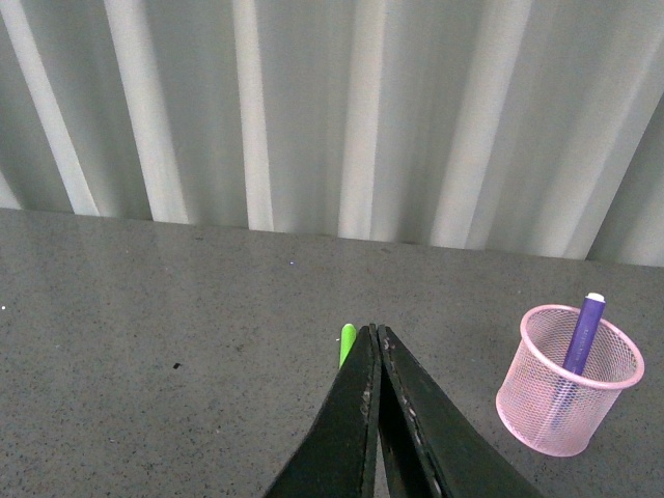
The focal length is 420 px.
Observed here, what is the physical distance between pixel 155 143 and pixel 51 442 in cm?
40.0

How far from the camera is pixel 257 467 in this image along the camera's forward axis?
1.075 ft

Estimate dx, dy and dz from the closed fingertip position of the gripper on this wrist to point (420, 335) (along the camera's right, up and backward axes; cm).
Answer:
(9.2, -7.0, -36.8)

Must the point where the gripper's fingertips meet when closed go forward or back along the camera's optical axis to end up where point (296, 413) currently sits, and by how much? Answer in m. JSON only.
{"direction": "forward", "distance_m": 0.271}

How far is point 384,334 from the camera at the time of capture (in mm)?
93

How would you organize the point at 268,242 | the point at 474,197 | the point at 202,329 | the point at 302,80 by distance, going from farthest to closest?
the point at 268,242
the point at 474,197
the point at 302,80
the point at 202,329

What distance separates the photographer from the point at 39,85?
0.553 meters

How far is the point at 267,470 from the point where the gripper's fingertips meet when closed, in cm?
27.5

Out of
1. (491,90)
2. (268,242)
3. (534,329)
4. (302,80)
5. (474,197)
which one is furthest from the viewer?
(268,242)

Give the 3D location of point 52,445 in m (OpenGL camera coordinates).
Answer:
(-0.229, -0.156, -0.335)

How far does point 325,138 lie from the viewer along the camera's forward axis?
0.593 meters

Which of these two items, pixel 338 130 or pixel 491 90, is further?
pixel 338 130

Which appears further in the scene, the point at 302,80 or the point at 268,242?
the point at 268,242

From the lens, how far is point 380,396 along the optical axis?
0.265ft

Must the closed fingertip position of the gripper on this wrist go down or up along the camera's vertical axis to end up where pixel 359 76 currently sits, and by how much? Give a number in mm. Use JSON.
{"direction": "up", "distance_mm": 246}

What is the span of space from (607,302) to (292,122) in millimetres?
488

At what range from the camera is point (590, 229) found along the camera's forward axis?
0.614 m

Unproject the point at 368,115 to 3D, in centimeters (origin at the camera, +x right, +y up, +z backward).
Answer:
(4.8, 18.1, -53.6)

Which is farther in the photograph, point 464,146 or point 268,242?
point 268,242

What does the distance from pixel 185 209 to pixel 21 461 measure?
0.403 m

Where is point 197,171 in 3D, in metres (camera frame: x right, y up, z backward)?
(-0.206, 0.128, -0.635)

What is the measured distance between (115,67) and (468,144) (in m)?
0.493

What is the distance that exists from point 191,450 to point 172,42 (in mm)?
482

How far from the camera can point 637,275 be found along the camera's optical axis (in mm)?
608

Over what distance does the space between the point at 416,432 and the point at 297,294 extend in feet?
1.515

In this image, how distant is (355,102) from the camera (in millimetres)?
537

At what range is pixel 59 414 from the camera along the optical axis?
1.180 ft
